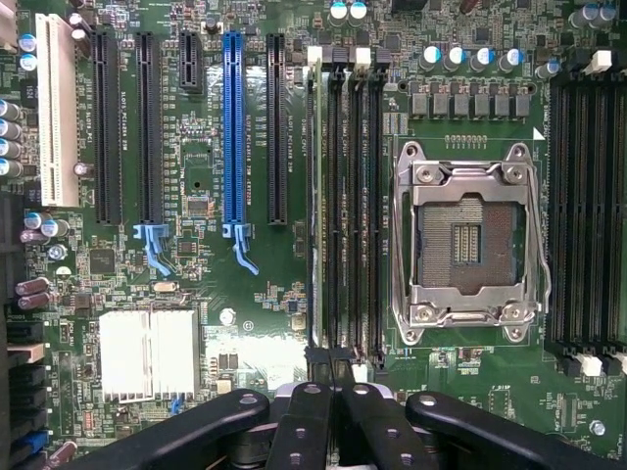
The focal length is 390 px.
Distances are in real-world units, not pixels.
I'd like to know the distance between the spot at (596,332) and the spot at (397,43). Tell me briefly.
That's roughly 181 millimetres.
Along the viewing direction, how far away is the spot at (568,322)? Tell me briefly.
About 198 millimetres.
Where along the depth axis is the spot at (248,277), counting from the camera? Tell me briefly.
The camera is 194 millimetres from the spot at (248,277).
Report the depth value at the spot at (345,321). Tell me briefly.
The spot at (345,321) sits about 195 millimetres away.
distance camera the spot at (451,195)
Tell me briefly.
The camera is 188 millimetres from the spot at (451,195).
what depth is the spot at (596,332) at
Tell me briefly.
Estimated at 199 millimetres.
